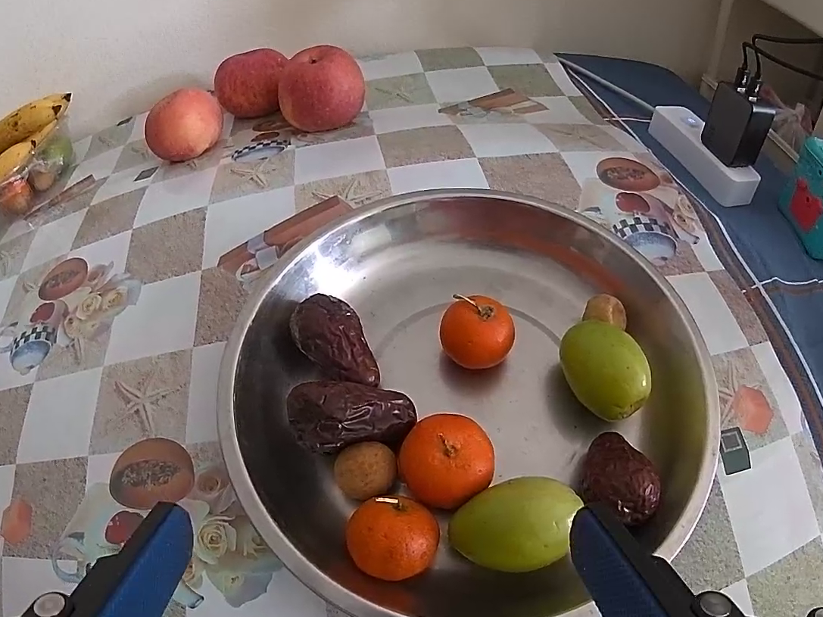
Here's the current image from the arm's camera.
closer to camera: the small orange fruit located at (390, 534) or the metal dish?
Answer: the small orange fruit
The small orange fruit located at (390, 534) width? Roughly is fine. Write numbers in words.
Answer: three centimetres
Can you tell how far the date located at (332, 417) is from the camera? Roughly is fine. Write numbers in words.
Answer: nineteen centimetres
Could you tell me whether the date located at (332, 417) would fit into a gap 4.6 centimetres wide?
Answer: yes
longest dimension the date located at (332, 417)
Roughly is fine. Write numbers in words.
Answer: five centimetres
